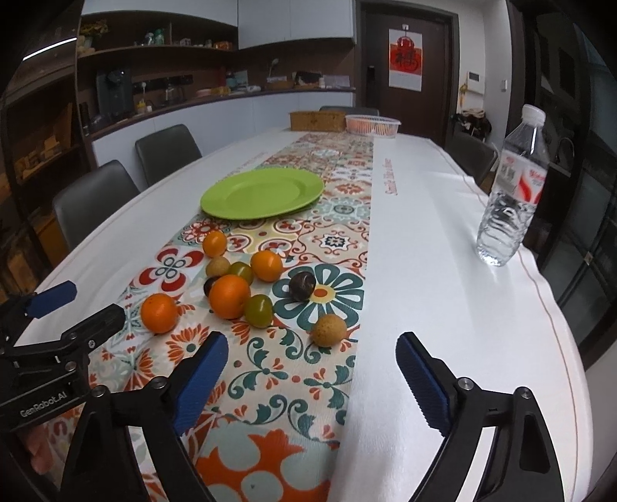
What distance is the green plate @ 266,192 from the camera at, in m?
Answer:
0.416 m
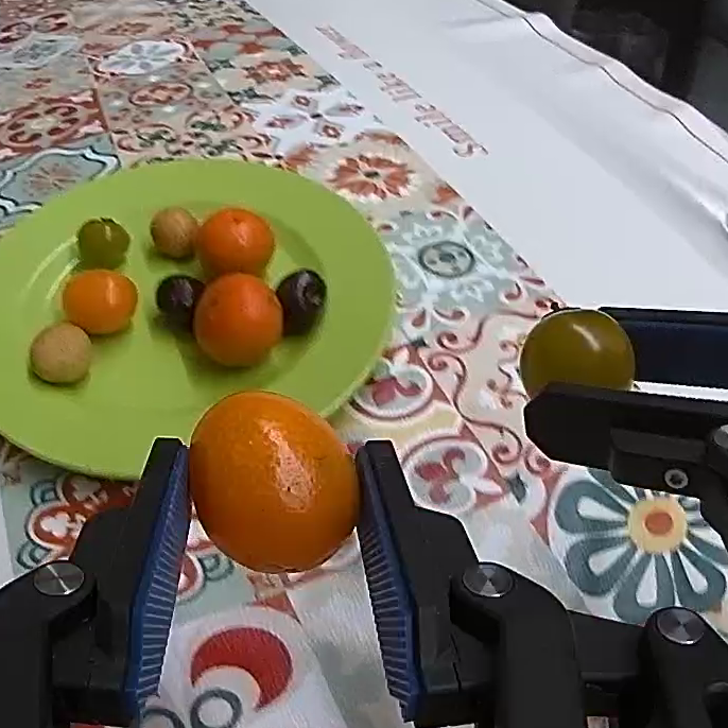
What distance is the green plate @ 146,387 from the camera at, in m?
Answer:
0.287 m
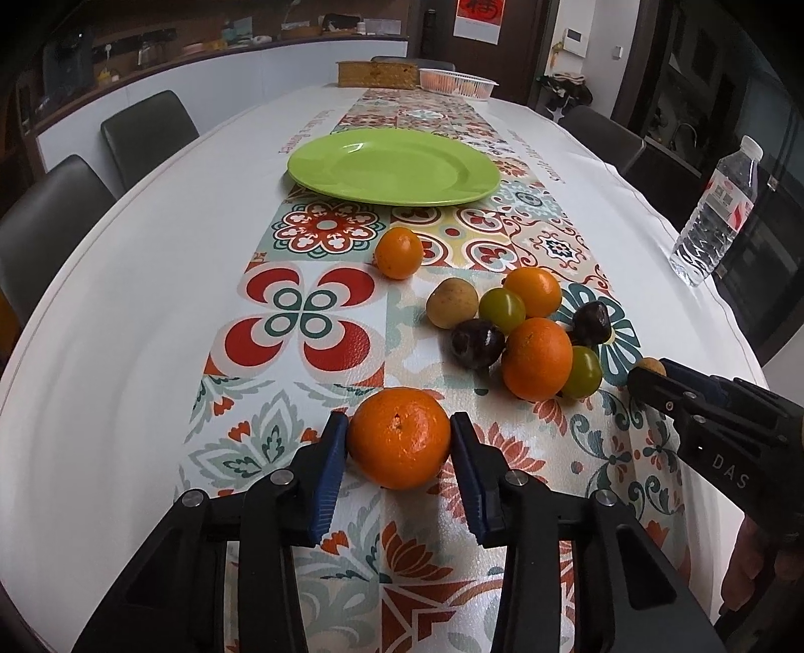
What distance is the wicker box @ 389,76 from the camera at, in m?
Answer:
0.706 m
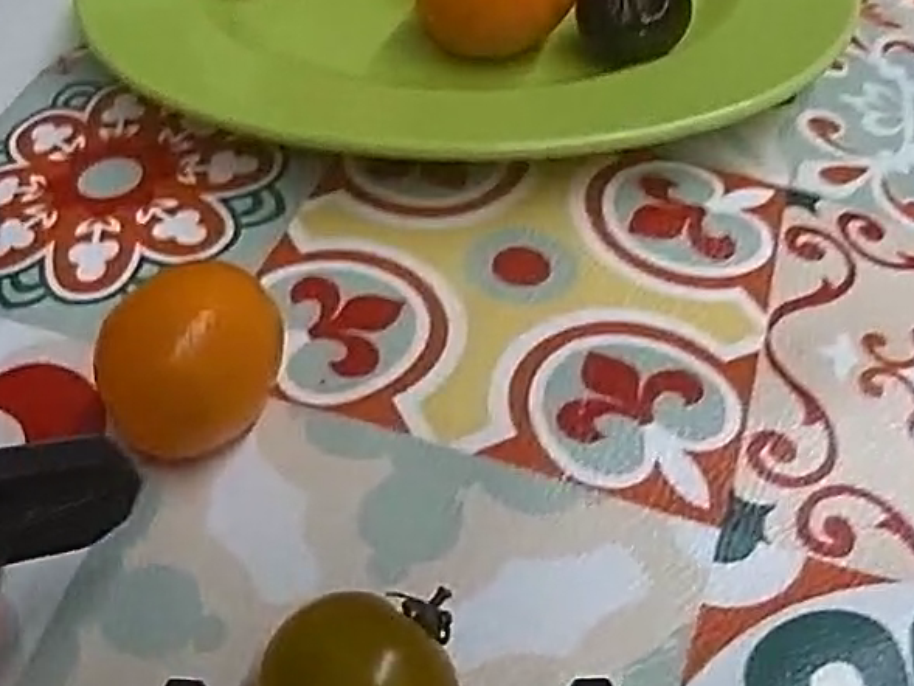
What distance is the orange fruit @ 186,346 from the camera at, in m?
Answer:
0.150 m
